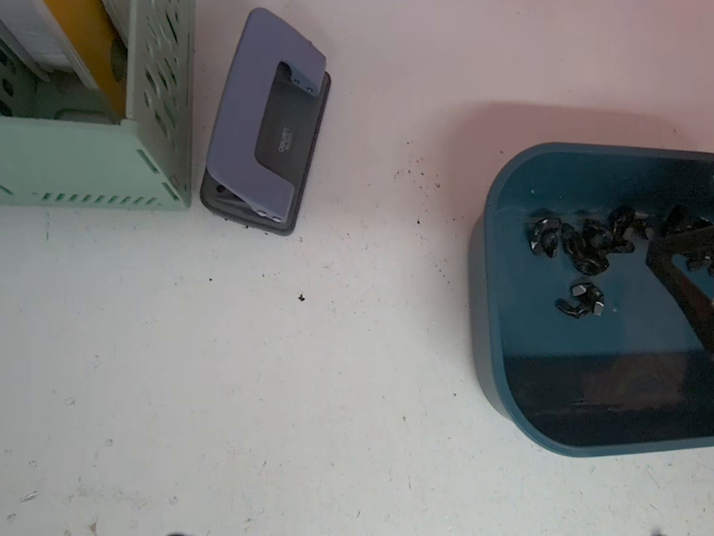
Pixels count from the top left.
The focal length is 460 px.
Could you check if the dark teal storage box near [488, 327] is closer to the camera than 20 centimeters?

No

Could you check if the spot at [7, 63] is closer to the camera than 40 centimeters?

Yes

Could you check if the spot at [236, 361] is closer to the camera than 12 centimeters?

No

Could you check if the spot at [202, 534] is closer to the camera than 20 centimeters?

No

Could you check if the spot at [86, 305] is closer to the camera than 20 centimeters?

No

